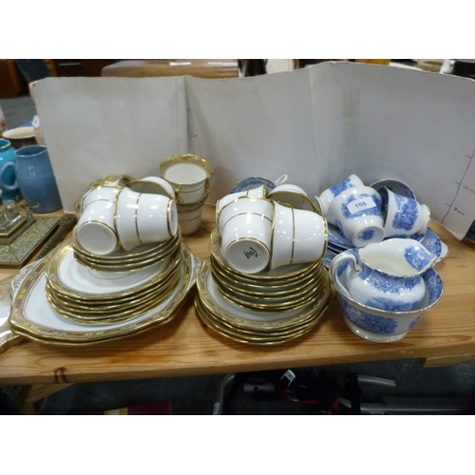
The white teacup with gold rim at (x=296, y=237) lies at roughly 52.1 centimeters from the camera.
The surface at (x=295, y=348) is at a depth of 55.2 centimeters.
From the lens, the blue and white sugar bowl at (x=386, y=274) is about 52.1 centimeters away.
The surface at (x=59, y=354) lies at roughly 54.3 centimeters from the camera.
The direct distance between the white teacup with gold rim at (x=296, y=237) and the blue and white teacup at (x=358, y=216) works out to 16.7 centimeters.
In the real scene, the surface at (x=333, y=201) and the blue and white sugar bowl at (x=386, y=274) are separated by 19.4 centimeters, point to point.
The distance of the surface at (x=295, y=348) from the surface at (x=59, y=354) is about 27.5 centimeters.
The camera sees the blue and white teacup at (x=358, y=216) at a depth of 65.0 centimeters.
